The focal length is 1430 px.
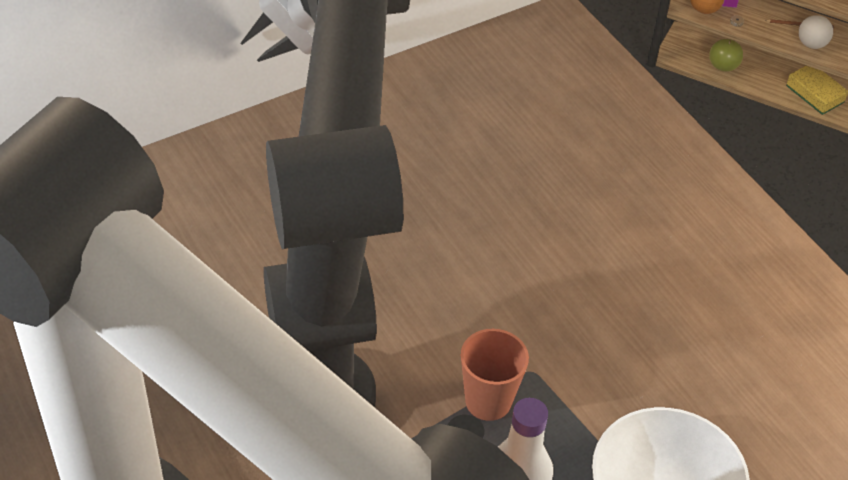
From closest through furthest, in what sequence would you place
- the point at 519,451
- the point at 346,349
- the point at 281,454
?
1. the point at 281,454
2. the point at 519,451
3. the point at 346,349

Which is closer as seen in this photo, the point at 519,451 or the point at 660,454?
the point at 519,451

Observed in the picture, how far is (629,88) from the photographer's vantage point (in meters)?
1.840

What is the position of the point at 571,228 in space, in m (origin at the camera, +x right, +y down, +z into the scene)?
(0.174, -0.014, 1.681)

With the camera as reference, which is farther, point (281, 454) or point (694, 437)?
point (694, 437)

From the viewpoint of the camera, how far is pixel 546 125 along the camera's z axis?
5.872ft

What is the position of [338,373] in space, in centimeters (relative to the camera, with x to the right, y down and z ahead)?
(-8.5, 13.2, 141.3)

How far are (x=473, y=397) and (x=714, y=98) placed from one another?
5.529 ft

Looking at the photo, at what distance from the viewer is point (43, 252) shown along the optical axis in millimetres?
857

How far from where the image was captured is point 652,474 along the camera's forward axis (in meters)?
1.464

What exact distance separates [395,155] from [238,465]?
48.9 centimetres

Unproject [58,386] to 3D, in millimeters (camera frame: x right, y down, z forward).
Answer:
(-256, 103, 1000)

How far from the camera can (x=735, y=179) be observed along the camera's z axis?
174.4 centimetres

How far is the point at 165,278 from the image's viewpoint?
894 millimetres

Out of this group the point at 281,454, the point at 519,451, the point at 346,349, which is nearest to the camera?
the point at 281,454

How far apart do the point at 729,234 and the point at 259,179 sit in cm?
56.2

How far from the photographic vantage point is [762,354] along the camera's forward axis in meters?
1.575

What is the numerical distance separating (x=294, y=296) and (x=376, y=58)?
226 mm

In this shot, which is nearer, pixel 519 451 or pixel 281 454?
pixel 281 454

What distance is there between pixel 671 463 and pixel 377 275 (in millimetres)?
392

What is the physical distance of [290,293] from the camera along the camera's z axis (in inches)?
51.26

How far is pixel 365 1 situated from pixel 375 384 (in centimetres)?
40.5

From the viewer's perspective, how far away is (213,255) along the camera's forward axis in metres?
1.630
